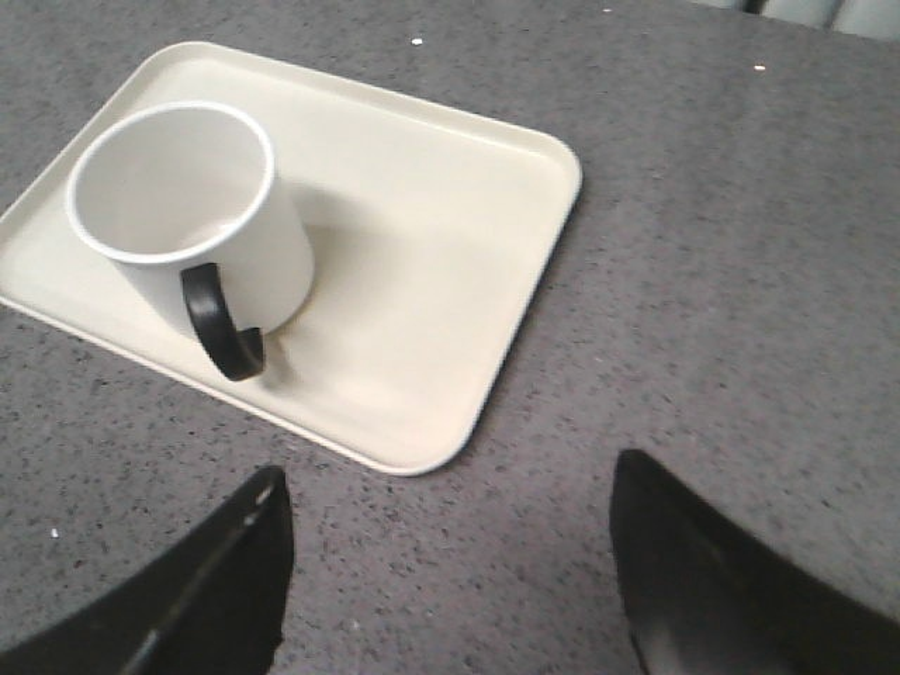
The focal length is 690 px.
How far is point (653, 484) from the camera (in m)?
0.10
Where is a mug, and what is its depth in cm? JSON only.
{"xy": [176, 196], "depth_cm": 37.4}
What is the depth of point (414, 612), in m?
0.30
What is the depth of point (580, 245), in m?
0.39
